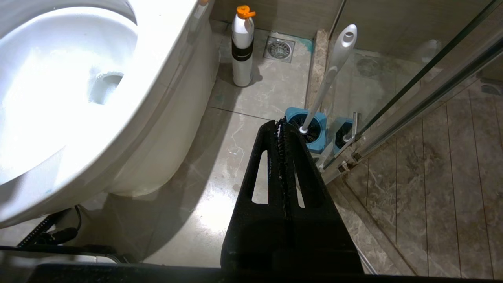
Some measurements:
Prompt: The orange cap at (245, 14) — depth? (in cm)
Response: 59.1 cm

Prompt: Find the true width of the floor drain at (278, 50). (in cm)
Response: 9.6 cm

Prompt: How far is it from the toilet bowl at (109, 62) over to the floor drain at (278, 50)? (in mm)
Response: 560 mm

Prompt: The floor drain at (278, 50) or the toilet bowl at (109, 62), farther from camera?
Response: the floor drain

